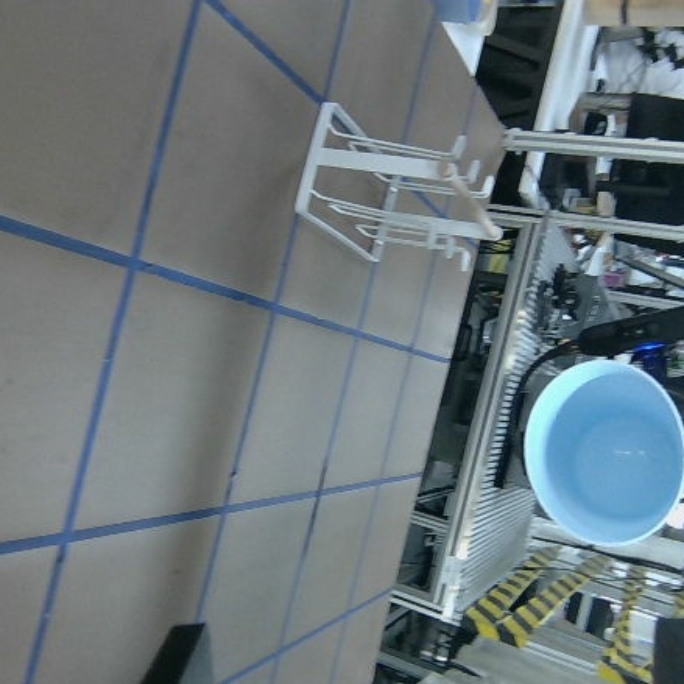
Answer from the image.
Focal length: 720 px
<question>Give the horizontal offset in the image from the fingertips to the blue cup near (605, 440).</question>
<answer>My estimate is 0.124 m right.</answer>
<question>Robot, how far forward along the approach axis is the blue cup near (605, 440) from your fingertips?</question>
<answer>0.271 m in the pointing direction.</answer>
